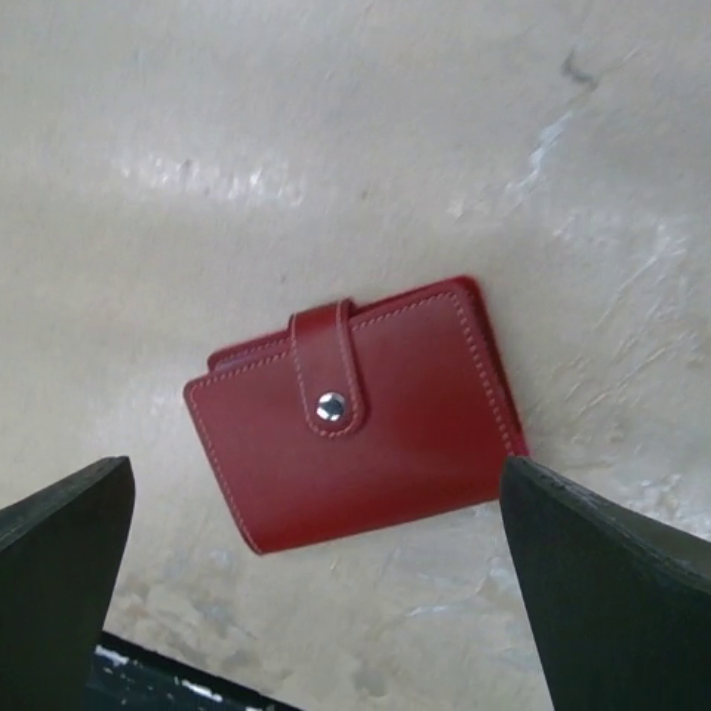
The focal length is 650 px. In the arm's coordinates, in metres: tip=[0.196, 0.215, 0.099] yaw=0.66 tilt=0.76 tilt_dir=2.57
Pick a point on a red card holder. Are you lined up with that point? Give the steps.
Red card holder: pixel (354, 418)
Where the gripper would land, going straight down: (375, 422)
Error right in the picture ≈ -0.007 m
Error up in the picture ≈ 0.001 m
Picture right, in the arm's axes = (cos(yaw), sin(yaw)) = (cos(0.66), sin(0.66)) = (0.790, 0.613)
Picture up, in the arm's axes = (-sin(yaw), cos(yaw)) = (-0.613, 0.790)
Move = error right × picture right + error up × picture up = -0.007 × (0.790, 0.613) + 0.001 × (-0.613, 0.790) = (-0.006, -0.004) m
Target = tip + move = (0.196, 0.215) + (-0.006, -0.004) = (0.190, 0.211) m
Distance to move = √((-0.006)² + (-0.004)²) = 0.007 m
Lined up (within 0.02 m)? 0.007 < 0.02, so yes
